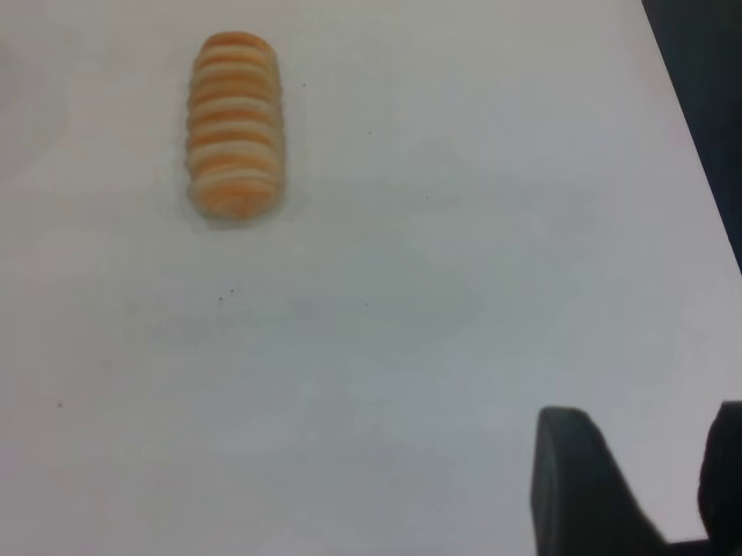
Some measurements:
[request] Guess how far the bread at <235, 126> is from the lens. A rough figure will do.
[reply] 18 inches
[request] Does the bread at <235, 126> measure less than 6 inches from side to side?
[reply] Yes
